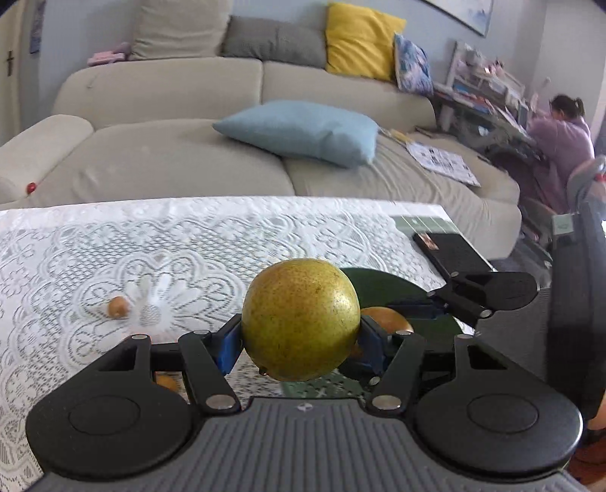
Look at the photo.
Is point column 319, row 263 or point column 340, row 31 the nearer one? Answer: point column 319, row 263
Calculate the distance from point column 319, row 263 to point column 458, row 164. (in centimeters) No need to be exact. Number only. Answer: 116
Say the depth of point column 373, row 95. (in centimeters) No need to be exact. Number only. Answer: 121
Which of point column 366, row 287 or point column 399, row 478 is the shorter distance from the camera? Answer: point column 399, row 478
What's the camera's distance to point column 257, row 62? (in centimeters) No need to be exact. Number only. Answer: 103
